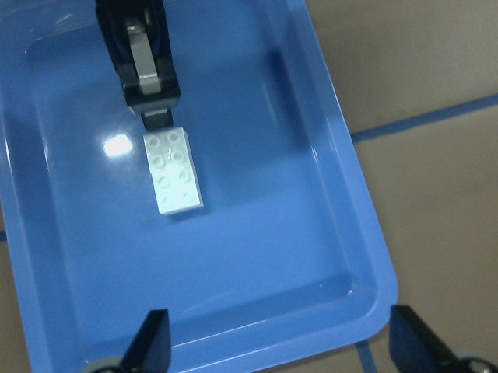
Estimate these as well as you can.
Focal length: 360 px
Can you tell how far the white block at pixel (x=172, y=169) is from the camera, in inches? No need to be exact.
11 in

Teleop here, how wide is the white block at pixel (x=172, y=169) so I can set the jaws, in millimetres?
32 mm

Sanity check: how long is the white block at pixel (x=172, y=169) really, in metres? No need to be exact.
0.06 m

